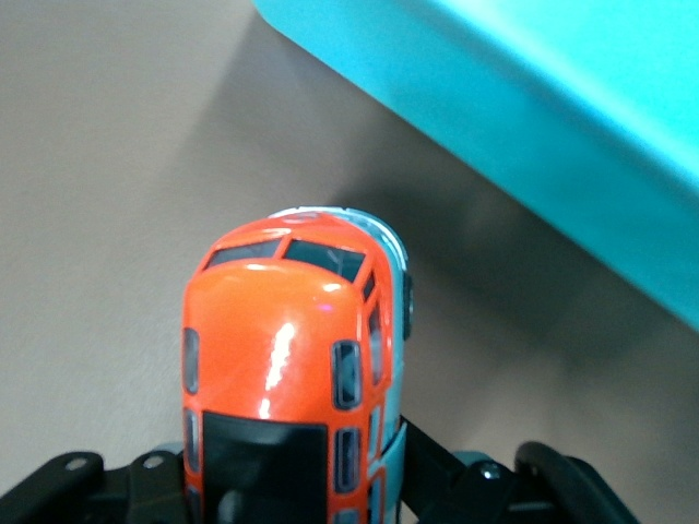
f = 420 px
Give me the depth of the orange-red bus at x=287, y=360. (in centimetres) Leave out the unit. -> 8.5
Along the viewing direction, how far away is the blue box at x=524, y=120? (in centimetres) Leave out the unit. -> 9.6
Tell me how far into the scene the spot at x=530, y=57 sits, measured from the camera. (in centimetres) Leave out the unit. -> 7.7
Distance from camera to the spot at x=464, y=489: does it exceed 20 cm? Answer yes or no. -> no
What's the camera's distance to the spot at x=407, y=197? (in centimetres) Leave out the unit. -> 16.8
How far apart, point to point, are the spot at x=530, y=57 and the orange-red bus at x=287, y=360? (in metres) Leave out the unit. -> 0.074
